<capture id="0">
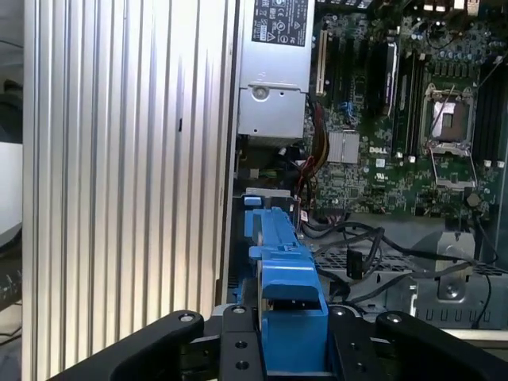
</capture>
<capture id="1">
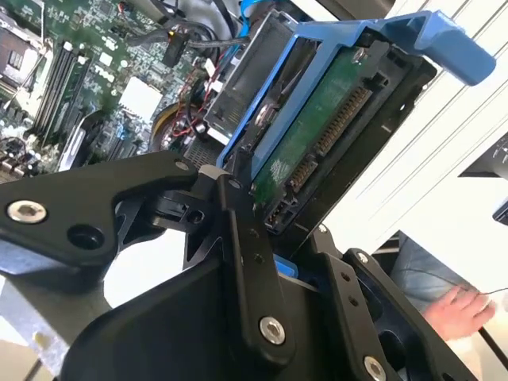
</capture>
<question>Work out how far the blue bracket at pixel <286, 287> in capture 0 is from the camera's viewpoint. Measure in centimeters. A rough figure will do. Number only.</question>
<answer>11</answer>
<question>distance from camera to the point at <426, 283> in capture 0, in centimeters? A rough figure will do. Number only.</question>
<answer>39</answer>
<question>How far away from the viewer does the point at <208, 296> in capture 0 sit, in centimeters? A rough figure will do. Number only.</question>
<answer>50</answer>
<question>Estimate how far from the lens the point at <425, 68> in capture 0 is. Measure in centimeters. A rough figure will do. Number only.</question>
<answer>46</answer>
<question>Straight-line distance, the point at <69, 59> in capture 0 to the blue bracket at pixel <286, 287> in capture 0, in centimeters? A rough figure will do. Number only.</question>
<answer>52</answer>
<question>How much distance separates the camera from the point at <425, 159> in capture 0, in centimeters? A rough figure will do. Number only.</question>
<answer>47</answer>
